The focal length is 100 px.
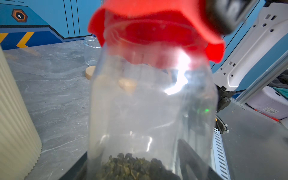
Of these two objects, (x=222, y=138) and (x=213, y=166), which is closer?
(x=213, y=166)

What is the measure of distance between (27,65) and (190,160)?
0.548m

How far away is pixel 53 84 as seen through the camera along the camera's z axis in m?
0.334

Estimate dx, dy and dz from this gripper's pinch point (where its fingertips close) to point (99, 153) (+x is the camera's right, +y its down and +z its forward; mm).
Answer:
(-36, 2, -8)

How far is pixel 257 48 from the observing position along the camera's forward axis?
240 millimetres

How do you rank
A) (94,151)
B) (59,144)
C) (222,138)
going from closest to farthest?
(94,151), (59,144), (222,138)

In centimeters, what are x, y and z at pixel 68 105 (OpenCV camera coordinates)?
(-21.0, 4.5, 29.4)

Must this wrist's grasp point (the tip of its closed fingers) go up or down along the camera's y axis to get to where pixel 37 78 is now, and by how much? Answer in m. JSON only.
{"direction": "up", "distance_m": 0.082}

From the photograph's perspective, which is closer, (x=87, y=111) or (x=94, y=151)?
(x=94, y=151)

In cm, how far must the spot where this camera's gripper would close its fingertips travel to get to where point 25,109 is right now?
18.0

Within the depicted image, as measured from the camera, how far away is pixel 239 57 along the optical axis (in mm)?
265

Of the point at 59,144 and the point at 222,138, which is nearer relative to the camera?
the point at 59,144

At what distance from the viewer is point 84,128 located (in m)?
0.259

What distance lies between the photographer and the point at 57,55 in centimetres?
45.8

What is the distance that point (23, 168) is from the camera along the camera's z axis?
161 millimetres

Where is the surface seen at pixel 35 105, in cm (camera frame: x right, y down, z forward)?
(-28.1, 4.2, 26.7)

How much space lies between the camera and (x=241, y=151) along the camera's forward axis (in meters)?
0.339

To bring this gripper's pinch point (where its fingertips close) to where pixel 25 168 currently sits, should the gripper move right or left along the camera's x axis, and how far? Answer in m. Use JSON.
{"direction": "left", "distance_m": 0.191}

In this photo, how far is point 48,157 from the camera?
200mm

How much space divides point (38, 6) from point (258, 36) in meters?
0.779

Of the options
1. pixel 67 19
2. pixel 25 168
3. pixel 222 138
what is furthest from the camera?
pixel 67 19

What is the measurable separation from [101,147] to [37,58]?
1.465 feet

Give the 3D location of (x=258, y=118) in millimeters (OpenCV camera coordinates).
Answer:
(606, 147, 518)

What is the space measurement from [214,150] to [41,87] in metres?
0.571

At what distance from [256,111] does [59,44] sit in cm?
113.7

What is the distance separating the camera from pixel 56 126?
24.3 centimetres

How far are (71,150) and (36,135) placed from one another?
0.070 m
